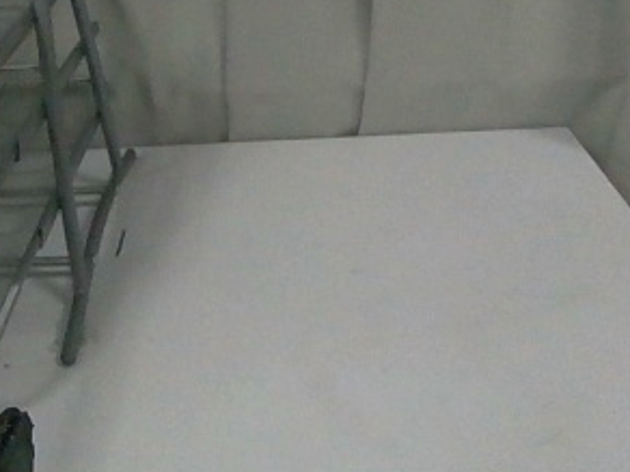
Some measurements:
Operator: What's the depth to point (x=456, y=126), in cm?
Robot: ~77 centimetres
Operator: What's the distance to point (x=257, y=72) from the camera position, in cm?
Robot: ~72 centimetres
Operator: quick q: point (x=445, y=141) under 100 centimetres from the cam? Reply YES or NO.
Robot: YES
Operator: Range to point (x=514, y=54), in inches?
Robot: ~29 inches
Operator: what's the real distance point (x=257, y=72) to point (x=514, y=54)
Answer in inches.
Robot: ~9 inches
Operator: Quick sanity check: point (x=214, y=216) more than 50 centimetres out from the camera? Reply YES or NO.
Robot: YES
